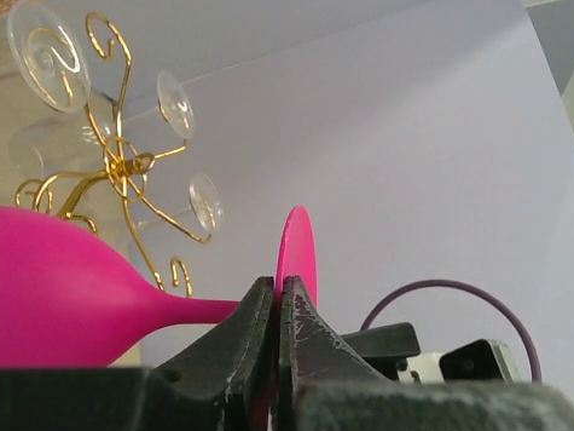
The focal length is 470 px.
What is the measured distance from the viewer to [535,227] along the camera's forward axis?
2.835 ft

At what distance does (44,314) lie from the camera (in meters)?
0.127

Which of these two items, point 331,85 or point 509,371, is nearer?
point 509,371

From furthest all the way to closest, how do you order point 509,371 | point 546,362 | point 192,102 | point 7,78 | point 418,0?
point 192,102 > point 418,0 > point 546,362 > point 7,78 > point 509,371

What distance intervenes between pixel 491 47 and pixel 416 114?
0.674ft

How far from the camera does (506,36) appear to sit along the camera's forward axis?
93.4 cm

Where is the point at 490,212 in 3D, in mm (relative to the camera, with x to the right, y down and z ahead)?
(392, -6, 888)

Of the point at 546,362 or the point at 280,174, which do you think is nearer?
the point at 546,362

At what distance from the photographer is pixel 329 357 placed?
0.276ft

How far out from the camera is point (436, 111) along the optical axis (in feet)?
3.106

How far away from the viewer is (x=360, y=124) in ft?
3.212

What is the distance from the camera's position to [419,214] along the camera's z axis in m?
0.918

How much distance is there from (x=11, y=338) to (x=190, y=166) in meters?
0.941

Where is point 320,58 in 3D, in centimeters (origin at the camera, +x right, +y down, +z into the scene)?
(7.5, -34.5, 102.8)

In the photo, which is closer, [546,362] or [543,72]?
[546,362]

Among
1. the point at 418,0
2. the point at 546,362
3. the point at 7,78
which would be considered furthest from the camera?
the point at 418,0

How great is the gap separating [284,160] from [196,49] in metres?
0.302

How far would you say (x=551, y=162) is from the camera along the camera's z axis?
0.874 meters

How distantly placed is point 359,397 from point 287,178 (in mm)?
960

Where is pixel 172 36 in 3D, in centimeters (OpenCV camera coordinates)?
(-23.1, -36.0, 94.9)

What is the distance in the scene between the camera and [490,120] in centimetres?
91.7

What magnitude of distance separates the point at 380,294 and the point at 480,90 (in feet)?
1.507

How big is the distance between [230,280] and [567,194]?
672mm
